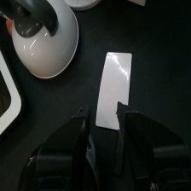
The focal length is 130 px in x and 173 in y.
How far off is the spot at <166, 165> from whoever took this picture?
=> About 70 mm
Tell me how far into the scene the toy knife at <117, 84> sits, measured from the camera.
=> About 228 mm
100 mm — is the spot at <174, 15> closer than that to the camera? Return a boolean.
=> False
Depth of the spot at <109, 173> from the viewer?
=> About 211 mm
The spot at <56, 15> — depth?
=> About 192 mm
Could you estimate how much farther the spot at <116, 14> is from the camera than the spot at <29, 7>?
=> About 81 mm
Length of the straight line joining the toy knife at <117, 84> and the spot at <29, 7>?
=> About 151 mm
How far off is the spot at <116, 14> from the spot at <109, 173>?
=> About 211 mm
